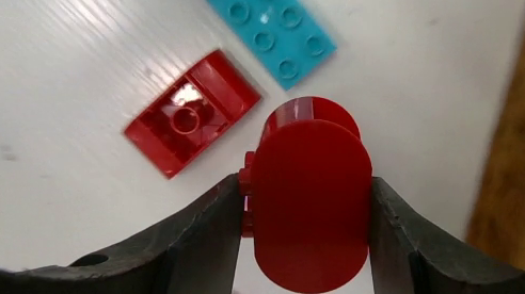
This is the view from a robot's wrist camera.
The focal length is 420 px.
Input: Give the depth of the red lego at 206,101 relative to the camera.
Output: ~7.8 in.
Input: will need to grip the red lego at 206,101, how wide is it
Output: ~1.3 in.
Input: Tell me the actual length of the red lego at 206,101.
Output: ~2.3 in.
